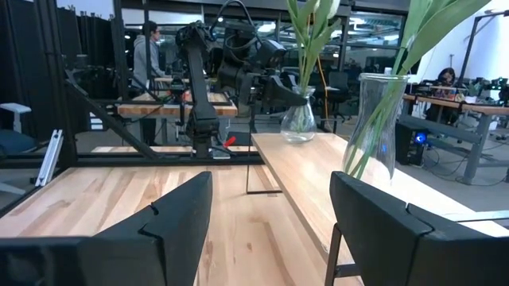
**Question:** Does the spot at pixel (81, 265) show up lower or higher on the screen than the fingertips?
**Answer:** Lower.

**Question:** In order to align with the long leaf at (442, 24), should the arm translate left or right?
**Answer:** Right.

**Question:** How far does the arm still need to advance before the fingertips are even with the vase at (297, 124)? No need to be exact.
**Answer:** Approx. 37 cm.

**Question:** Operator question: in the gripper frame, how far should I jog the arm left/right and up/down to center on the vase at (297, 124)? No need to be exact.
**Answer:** 7 cm right / 9 cm down.

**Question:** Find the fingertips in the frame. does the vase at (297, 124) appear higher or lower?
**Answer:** Higher.

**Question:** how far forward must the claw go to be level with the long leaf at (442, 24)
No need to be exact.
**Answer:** Approx. 15 cm.

